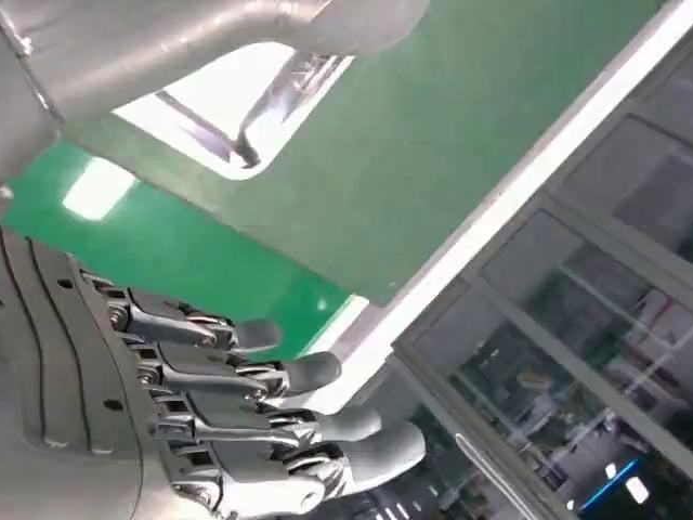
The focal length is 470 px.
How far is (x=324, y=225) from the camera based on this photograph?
1.540 ft

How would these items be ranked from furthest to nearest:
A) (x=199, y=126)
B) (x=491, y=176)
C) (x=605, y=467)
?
(x=605, y=467)
(x=491, y=176)
(x=199, y=126)

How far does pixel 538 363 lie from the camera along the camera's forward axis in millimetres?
2380

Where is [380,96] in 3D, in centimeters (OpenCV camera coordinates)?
(2.9, -14.1, 40.9)

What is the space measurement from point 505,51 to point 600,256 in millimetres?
2193

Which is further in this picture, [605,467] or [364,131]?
[605,467]

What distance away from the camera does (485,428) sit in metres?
2.37

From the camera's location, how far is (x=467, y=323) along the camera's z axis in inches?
100.42

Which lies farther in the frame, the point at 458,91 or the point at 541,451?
the point at 541,451

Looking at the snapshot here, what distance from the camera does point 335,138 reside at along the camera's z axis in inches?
15.89

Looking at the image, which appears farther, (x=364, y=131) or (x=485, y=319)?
(x=485, y=319)

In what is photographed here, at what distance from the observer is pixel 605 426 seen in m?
2.20

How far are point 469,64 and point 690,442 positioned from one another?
7.546 feet

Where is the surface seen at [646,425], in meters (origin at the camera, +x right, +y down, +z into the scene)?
(1.312, 0.724, 2.113)

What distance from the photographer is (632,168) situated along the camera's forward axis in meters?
2.40

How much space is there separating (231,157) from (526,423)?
245.6cm

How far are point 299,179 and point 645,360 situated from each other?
2.34 metres

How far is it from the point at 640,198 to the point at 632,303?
52.2 cm

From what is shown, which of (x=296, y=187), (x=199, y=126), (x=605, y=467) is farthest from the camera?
(x=605, y=467)

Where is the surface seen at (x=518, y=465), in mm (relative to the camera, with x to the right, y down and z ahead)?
(819, 986, 2284)

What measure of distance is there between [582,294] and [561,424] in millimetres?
636

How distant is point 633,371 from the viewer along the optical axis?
220.9 cm

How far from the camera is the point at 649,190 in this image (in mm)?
2359
